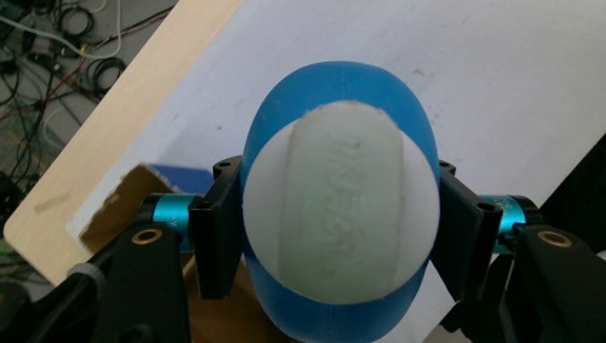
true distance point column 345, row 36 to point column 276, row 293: 422 mm.
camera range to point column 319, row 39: 440 mm.
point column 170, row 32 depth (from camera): 478 mm.
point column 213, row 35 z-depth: 469 mm.
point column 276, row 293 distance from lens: 87 mm.
